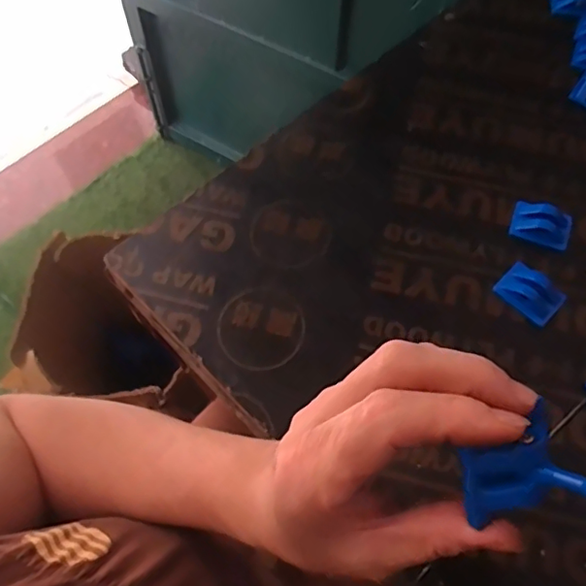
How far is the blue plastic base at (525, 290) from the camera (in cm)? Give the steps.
Endpoints: (505, 272), (555, 314)
Actual span ~ 4.7 cm
Span in the image = sqrt((555 - 505)**2 + (314 - 272)**2) = 65 px
Focal length ~ 550 px
Depth = focal length * actual span / span in the image = 550 * 4.7 / 65 = 39.8 cm
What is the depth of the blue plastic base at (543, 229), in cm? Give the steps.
Endpoints: (512, 215), (570, 232)
Actual span ~ 4.7 cm
Span in the image = sqrt((570 - 512)**2 + (232 - 215)**2) = 60 px
Depth = focal length * actual span / span in the image = 550 * 4.7 / 60 = 43.1 cm
